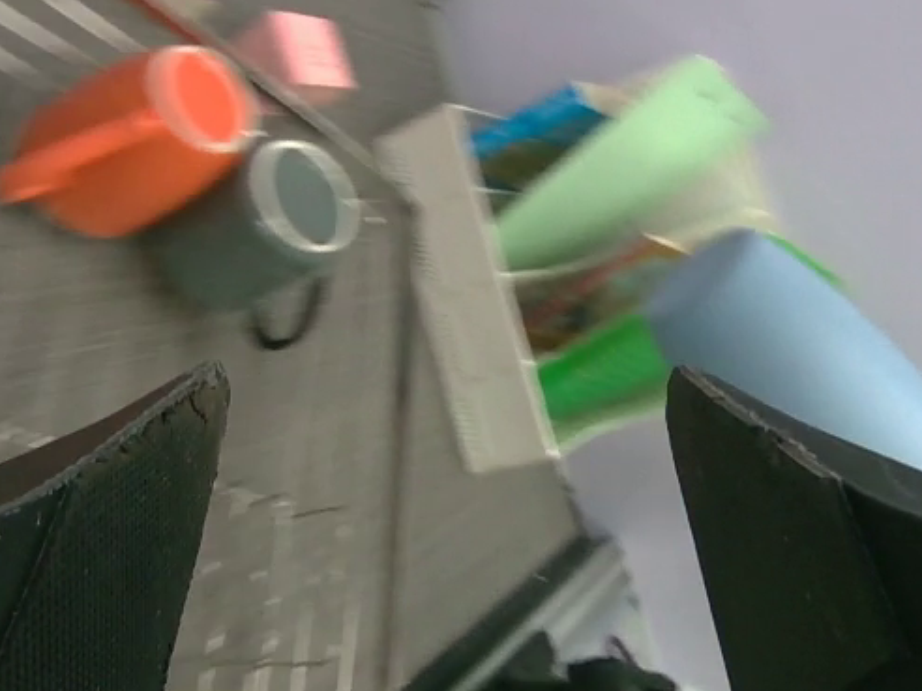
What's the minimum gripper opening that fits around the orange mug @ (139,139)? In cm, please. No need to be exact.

Roughly 8 cm.

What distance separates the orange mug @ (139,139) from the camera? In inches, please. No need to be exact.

Roughly 13 in.

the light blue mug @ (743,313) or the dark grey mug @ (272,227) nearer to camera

The light blue mug.

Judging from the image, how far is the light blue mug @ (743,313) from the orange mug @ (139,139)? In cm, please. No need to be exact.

Roughly 28 cm.

